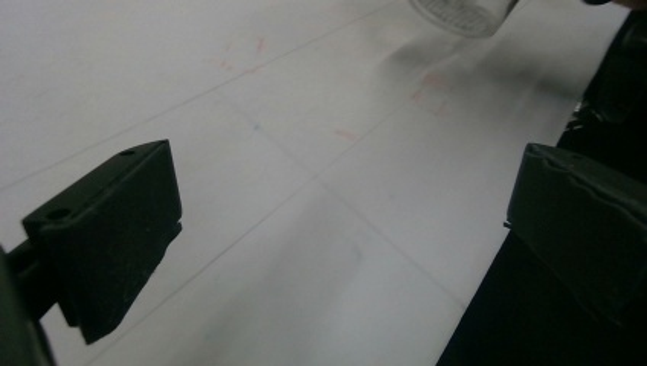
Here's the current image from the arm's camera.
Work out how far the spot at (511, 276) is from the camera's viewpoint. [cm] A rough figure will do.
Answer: 18 cm.
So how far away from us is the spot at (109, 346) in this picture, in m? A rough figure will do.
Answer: 0.13 m.
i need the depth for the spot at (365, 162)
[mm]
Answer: 211 mm.
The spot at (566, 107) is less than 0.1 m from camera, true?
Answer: No.
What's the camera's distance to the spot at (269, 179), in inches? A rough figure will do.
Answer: 7 in.
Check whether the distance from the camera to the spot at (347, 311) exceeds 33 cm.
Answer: No.
